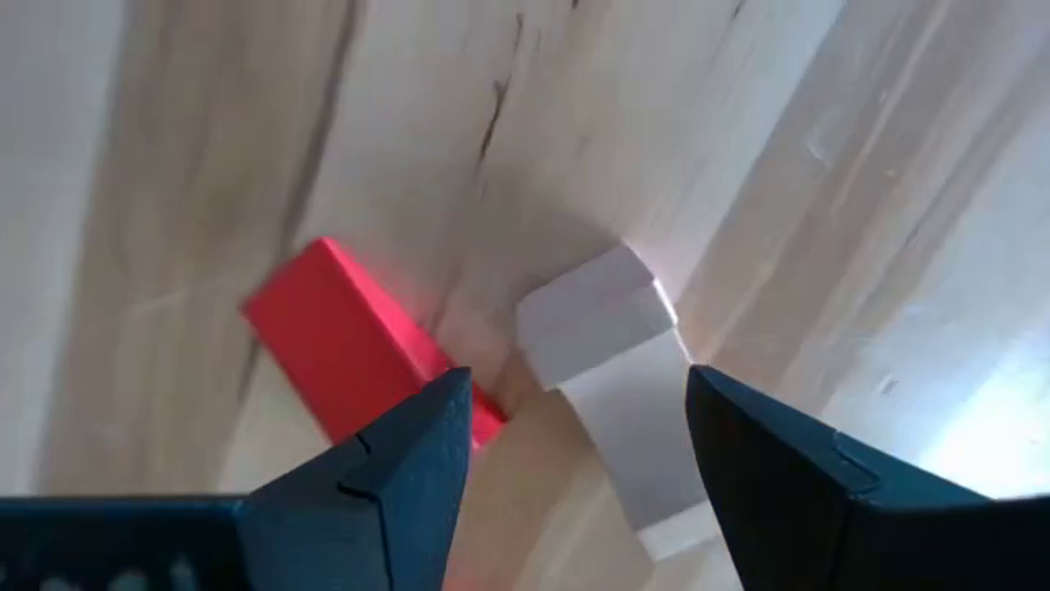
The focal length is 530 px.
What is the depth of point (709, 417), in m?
0.094
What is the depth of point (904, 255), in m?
0.131
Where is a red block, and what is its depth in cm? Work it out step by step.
Position in the image: (358, 358)
Opposite edges: (288, 375), (390, 297)
Size in the image = √((390 - 288)² + (375 - 297)²) = 128 px
Real size ≈ 2.9 cm
Depth = focal length × real size / size in the image = 530 × 2.9 / 128 = 12.0 cm
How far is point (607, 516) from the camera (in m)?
0.152
